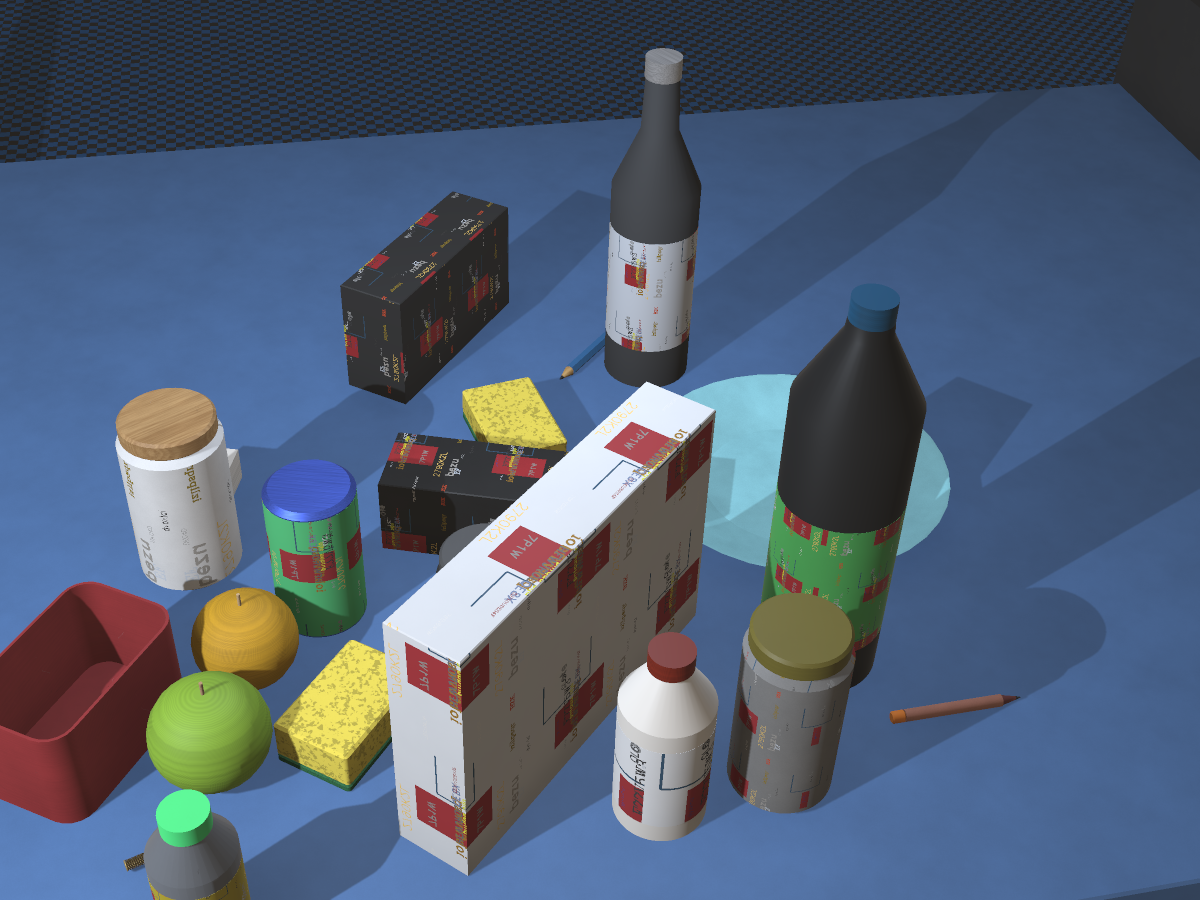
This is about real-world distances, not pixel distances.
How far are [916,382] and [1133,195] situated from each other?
0.84 meters

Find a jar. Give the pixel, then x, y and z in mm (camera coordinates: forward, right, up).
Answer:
(790, 702), at (943, 117, -155)

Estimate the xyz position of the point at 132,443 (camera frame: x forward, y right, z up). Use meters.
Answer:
(1.074, -0.328, 0.005)

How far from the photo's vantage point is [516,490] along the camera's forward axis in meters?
1.16

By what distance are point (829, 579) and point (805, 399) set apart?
135mm

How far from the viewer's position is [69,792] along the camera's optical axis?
976 millimetres

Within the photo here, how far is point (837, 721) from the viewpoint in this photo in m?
0.97

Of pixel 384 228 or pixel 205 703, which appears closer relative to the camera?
pixel 205 703

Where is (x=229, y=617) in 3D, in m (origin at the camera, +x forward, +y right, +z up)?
(1.049, -0.254, -0.115)

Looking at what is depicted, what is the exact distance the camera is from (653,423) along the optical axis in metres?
1.02

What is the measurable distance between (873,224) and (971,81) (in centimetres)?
189.4

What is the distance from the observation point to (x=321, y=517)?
3.456 feet

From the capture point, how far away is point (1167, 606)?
3.877ft

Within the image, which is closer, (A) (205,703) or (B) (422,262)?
(A) (205,703)

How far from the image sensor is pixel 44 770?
96.0 centimetres

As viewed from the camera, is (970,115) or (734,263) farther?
(970,115)

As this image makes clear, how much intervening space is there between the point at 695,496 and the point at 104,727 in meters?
0.42

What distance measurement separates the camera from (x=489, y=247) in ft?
4.60
